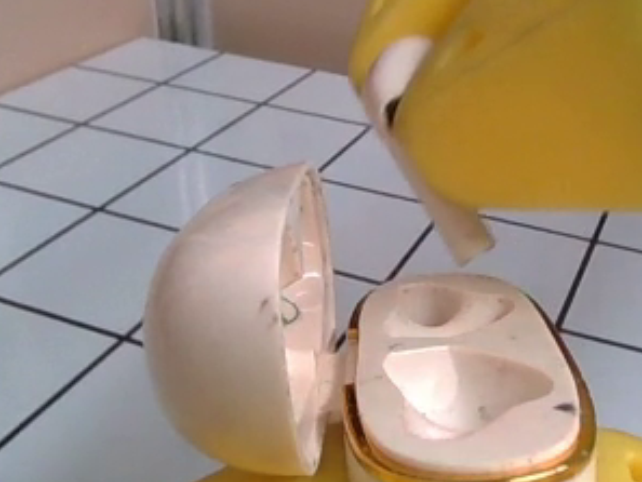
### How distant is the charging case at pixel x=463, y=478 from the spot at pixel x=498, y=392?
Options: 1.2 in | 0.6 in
0.6 in

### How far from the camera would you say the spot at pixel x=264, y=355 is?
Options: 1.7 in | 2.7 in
2.7 in

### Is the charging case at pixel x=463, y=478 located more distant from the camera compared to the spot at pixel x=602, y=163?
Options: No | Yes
No

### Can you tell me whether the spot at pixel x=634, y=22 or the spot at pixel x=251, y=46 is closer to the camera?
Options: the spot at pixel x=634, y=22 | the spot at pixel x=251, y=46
the spot at pixel x=634, y=22

